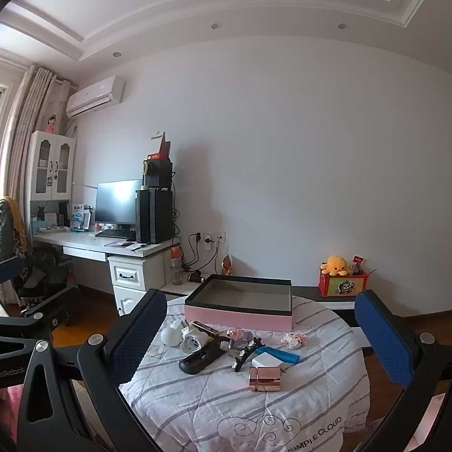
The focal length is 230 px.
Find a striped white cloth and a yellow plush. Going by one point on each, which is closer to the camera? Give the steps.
Striped white cloth: pixel (209, 409), depth ~ 25.5 cm
Yellow plush: pixel (335, 264), depth ~ 142.5 cm
Compare the depths: 25.5 < 142.5
Answer: striped white cloth
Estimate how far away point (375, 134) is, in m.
1.509
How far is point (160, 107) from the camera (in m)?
1.646
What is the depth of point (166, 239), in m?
1.549
